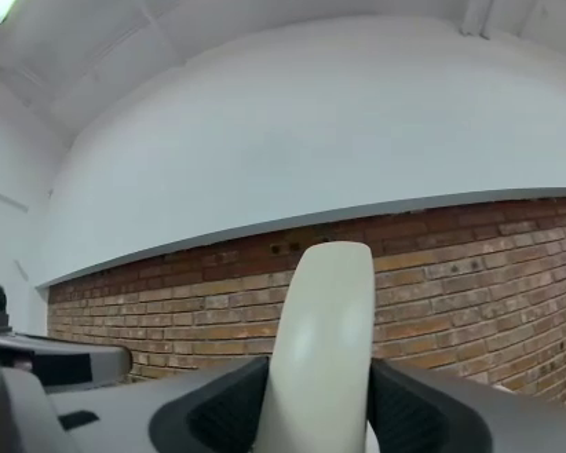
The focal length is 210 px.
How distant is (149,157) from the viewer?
104.1 cm

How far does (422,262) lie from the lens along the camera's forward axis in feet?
2.040

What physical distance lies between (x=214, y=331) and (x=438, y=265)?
0.889 m

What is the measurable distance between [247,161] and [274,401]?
0.825 metres

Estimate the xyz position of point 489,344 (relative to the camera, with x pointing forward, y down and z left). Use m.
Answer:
(0.428, 0.389, -0.703)

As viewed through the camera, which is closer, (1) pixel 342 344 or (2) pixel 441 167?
(1) pixel 342 344

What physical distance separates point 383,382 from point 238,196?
752 millimetres

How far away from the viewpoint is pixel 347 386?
64 millimetres

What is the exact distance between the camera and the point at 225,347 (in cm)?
71.6

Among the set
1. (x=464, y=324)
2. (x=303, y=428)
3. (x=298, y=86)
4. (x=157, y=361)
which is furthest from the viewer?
(x=298, y=86)

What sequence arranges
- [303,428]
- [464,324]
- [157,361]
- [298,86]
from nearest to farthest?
[303,428] < [464,324] < [157,361] < [298,86]

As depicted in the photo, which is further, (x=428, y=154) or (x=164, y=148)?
(x=164, y=148)

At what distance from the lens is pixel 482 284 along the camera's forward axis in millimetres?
518

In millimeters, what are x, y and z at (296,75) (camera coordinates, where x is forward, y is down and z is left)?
(981, -783, -47)

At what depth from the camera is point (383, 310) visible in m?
0.603

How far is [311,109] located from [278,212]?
1.619 feet

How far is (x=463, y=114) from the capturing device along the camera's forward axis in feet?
2.132

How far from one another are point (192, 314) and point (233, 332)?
0.215 meters

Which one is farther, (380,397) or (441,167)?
(441,167)

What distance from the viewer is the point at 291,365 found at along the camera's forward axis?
7.7cm

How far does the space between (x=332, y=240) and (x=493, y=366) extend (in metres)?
0.768

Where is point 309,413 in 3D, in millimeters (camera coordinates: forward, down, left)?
(60, 71, -8)

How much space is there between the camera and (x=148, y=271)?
981 millimetres
